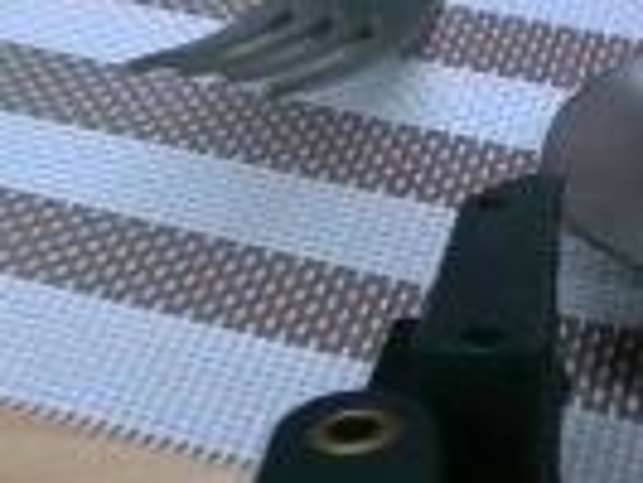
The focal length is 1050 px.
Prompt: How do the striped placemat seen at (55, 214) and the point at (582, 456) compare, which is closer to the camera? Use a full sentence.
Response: Of the striped placemat seen at (55, 214) and the point at (582, 456), the lower depth value goes to the point at (582, 456).

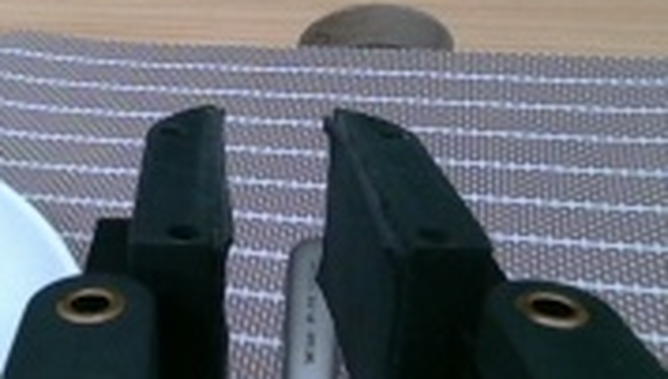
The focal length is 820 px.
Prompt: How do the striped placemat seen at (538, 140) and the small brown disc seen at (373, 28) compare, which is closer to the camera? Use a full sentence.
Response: Of the striped placemat seen at (538, 140) and the small brown disc seen at (373, 28), the lower depth value goes to the striped placemat.

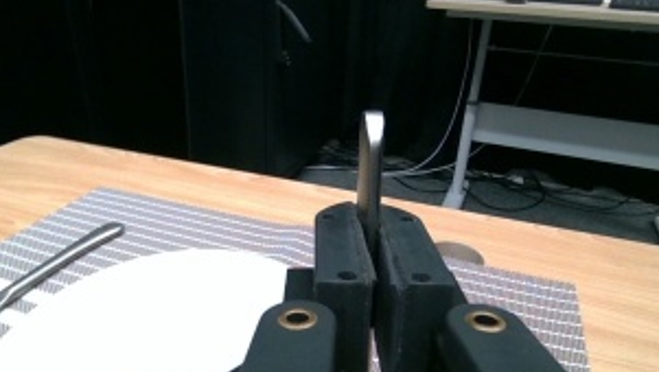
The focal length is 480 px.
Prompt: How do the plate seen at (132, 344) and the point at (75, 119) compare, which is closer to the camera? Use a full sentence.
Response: Of the plate seen at (132, 344) and the point at (75, 119), the lower depth value goes to the plate seen at (132, 344).

